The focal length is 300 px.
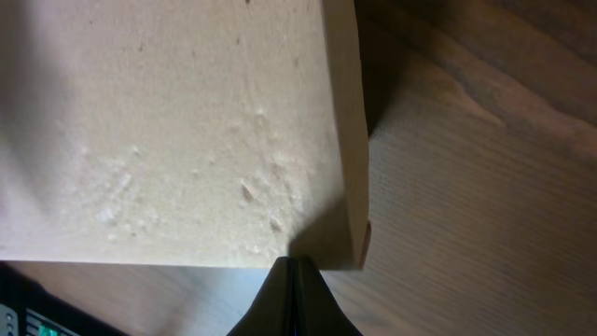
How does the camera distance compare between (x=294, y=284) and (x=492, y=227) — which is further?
(x=492, y=227)

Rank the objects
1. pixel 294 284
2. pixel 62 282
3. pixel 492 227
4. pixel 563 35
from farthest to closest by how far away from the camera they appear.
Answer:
pixel 62 282 > pixel 492 227 > pixel 563 35 > pixel 294 284

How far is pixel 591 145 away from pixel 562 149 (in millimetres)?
14

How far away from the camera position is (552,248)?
0.20m

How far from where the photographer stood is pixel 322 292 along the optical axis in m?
0.07

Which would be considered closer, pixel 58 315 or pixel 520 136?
pixel 520 136

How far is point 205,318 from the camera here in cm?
30.7

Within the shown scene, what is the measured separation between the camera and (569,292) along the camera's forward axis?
21.0 cm

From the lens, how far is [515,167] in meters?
0.19

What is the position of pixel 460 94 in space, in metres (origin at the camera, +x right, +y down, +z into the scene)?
(0.098, -0.043, 0.178)

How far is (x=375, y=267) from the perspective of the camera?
0.780ft

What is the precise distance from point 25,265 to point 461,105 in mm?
461

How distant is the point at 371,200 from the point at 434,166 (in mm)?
47

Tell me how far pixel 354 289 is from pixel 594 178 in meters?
0.18

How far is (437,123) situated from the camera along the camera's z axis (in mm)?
187

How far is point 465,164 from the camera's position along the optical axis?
193 millimetres

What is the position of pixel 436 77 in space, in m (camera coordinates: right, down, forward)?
(0.083, -0.053, 0.177)

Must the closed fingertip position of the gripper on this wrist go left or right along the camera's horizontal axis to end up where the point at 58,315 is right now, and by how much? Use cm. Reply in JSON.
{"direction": "left", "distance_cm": 28.0}

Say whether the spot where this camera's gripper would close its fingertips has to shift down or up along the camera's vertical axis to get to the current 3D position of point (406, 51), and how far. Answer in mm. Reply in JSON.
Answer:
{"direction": "up", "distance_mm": 102}

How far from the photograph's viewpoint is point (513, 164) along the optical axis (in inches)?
7.34

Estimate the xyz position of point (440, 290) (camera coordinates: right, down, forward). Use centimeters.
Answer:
(11.2, 9.6, 23.3)

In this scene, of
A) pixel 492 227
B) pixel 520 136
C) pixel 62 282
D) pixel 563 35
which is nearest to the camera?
pixel 563 35

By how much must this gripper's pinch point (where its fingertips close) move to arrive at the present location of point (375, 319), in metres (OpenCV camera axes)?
(0.068, 0.096, 0.163)

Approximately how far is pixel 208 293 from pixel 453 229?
225 mm

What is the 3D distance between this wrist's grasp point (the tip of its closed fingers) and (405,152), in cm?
13.4

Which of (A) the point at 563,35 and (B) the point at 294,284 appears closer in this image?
(B) the point at 294,284

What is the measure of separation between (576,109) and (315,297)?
0.637 ft
